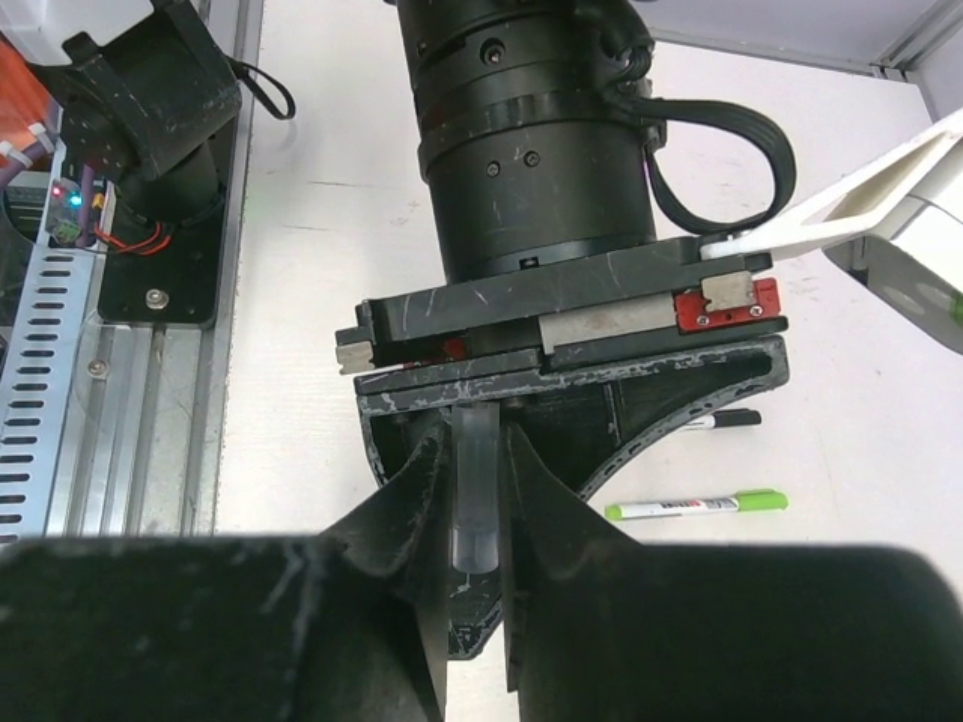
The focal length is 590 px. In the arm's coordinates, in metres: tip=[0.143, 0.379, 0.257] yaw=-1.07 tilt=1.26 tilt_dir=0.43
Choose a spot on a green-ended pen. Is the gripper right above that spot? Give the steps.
Green-ended pen: pixel (760, 500)
Going straight down, the gripper lands at: (395, 526)
Offset right in the picture ≈ 0.262 m
Offset up in the picture ≈ 0.024 m
Picture right, in the arm's axes = (cos(yaw), sin(yaw)) = (cos(-1.07), sin(-1.07)) = (0.480, -0.877)
Picture up, in the arm's axes = (-sin(yaw), cos(yaw)) = (0.877, 0.480)
Move = offset right * picture right + offset up * picture up = 0.262 * (0.480, -0.877) + 0.024 * (0.877, 0.480) = (0.147, -0.218) m
Goal = tip + move = (0.143, 0.379) + (0.147, -0.218) = (0.290, 0.161) m
Length of the move = sqrt(0.147^2 + (-0.218)^2) = 0.263 m
Lined up (within 0.02 m)? 0.263 >= 0.02, so no
